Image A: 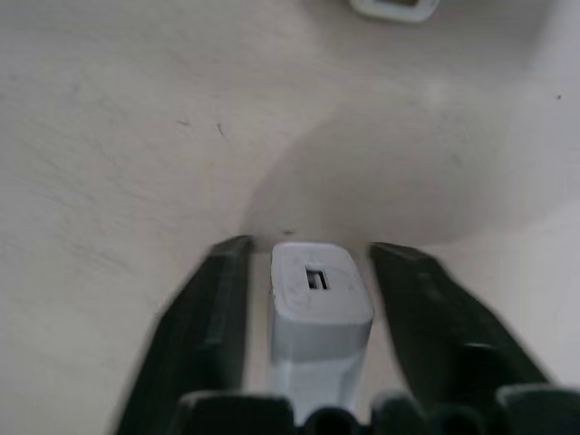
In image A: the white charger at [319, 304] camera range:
8.7 centimeters.
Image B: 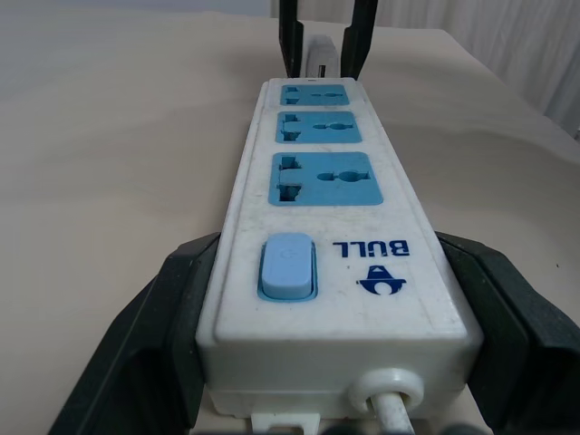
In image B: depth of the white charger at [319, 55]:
23.8 centimeters.
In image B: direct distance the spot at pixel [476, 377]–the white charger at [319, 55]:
22.0 centimeters.
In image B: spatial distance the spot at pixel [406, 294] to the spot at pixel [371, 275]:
0.8 centimeters.
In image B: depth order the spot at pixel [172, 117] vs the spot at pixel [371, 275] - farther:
The spot at pixel [172, 117].
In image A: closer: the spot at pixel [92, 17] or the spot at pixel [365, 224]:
The spot at pixel [92, 17].
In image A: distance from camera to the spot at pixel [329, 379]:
8.9 centimeters.
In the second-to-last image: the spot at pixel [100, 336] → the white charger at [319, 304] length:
8.4 centimeters.
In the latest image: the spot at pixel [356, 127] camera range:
15.0 centimeters.
